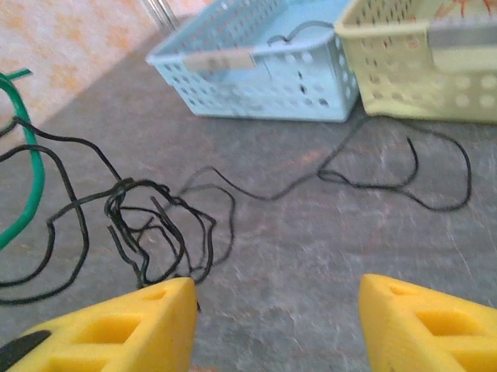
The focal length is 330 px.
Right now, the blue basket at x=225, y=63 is 22.1 cm from the gripper tips.
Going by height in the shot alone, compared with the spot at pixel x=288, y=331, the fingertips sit higher.
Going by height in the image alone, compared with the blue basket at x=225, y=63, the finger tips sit lower.
